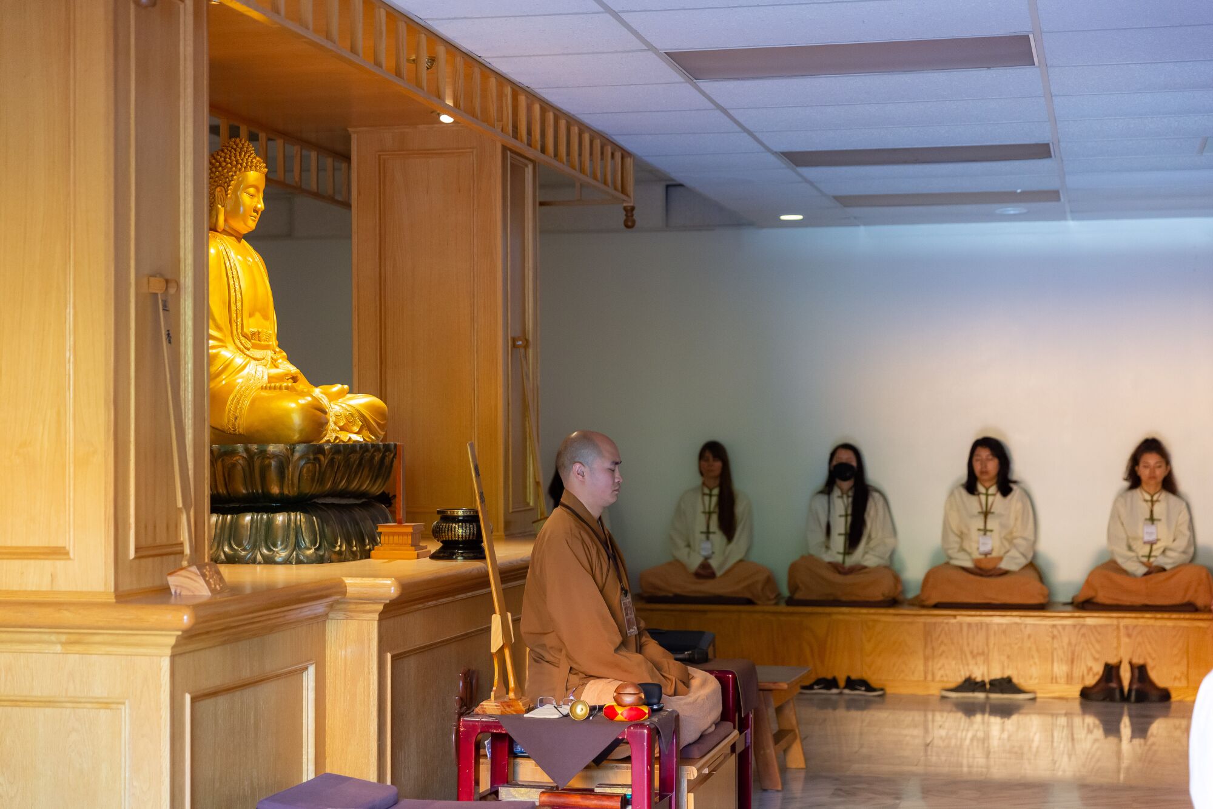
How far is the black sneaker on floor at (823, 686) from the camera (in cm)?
725.4
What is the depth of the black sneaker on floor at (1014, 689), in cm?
712.1
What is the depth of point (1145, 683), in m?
6.914
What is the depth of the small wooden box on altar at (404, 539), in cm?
414.8
